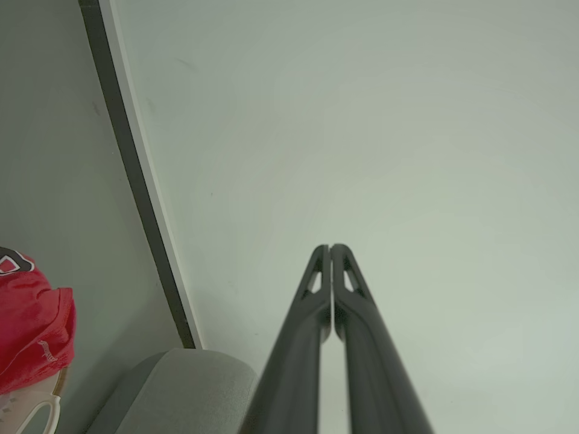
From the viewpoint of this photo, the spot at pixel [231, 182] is twenty-nine inches away.
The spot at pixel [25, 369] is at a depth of fifteen inches.
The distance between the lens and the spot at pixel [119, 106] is twenty-seven inches.
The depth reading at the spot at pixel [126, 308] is thirty inches.
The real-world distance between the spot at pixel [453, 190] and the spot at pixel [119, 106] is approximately thirty inches.
